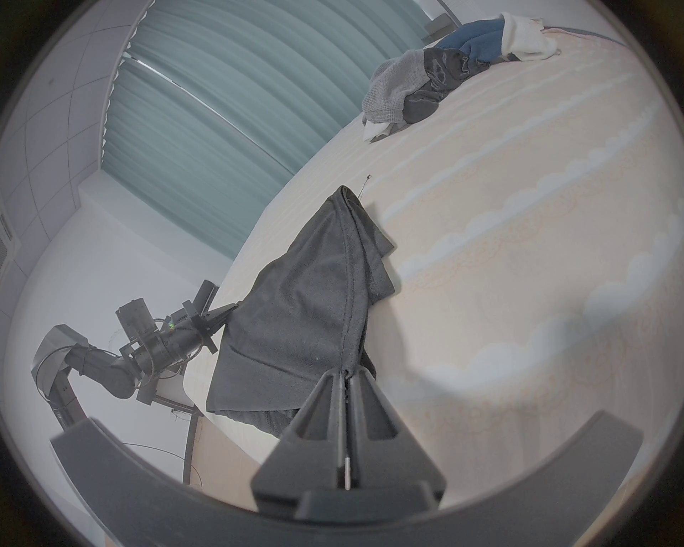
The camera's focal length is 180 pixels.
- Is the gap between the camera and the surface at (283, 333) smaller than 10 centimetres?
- no
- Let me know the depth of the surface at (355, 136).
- approx. 0.529 metres
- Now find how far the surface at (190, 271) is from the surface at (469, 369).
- approx. 2.740 metres
